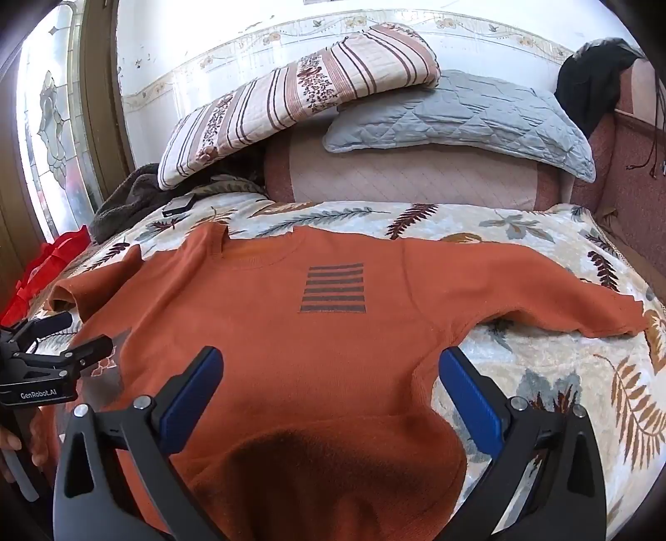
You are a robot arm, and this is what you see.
<question>Please compute the straight-line distance between point (434, 217) and point (303, 417).
[1] 816 mm
[2] 1614 mm
[3] 412 mm</question>
<answer>[3] 412 mm</answer>
<question>Please compute the straight-line distance between point (458, 149) and point (460, 307).
[1] 714 mm
[2] 412 mm
[3] 238 mm
[4] 1239 mm</question>
<answer>[2] 412 mm</answer>
<question>Please compute the straight-line distance between point (370, 83) and point (153, 245).
[1] 353 mm
[2] 541 mm
[3] 230 mm
[4] 831 mm</question>
<answer>[2] 541 mm</answer>
<question>How far off is point (458, 149) from whoever took this picture?
[1] 1063 mm
[2] 471 mm
[3] 313 mm
[4] 707 mm</question>
<answer>[2] 471 mm</answer>
<question>What distance separates point (434, 217) from the camera?
[1] 317 mm
[2] 449 mm</question>
<answer>[2] 449 mm</answer>
<question>How far is point (460, 307) from where the picture was taken?
[1] 249 mm
[2] 74 mm
[3] 136 mm
[4] 455 mm</question>
<answer>[1] 249 mm</answer>
<question>Is point (370, 83) nearer to the point the photo was taken from than point (303, 417)?
[1] No
[2] Yes</question>
<answer>[1] No</answer>
